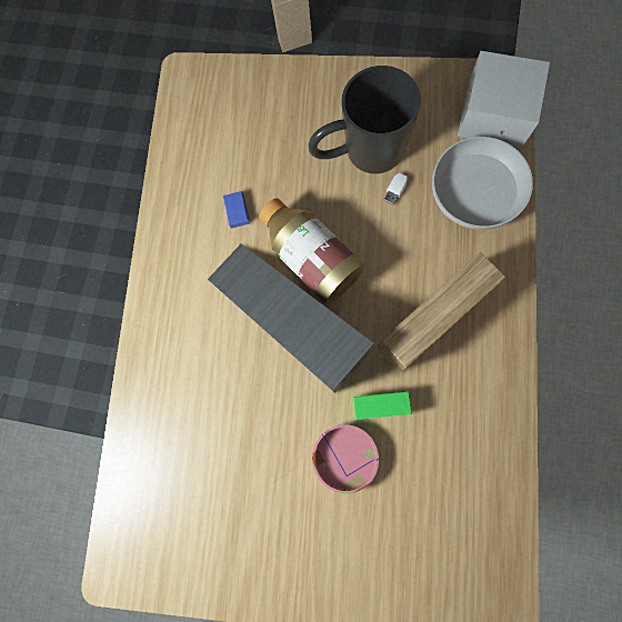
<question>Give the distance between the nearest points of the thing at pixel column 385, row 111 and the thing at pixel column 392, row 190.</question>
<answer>1 cm</answer>
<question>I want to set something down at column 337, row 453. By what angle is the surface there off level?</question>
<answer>0 degrees</answer>
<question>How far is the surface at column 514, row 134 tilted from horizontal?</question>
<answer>90 degrees</answer>
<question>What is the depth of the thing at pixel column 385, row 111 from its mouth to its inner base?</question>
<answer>8 cm</answer>
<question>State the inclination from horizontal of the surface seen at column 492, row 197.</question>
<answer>0 degrees</answer>
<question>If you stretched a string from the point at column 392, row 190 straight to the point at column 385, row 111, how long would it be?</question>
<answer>9 cm</answer>
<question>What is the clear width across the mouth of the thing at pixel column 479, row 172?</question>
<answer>10 cm</answer>
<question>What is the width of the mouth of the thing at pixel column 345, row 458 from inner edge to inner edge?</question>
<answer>6 cm</answer>
